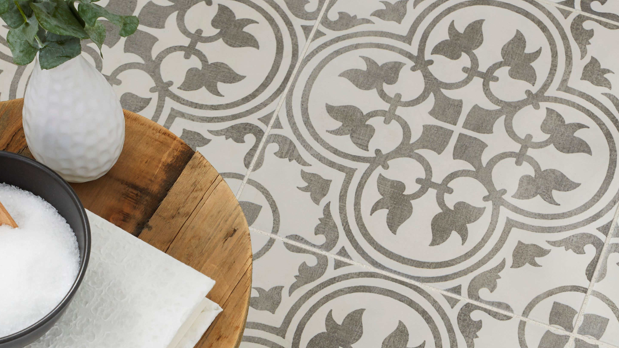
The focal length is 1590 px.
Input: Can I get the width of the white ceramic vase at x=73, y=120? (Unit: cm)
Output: 8.9 cm.
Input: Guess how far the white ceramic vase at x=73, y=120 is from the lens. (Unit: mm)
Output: 1397 mm.
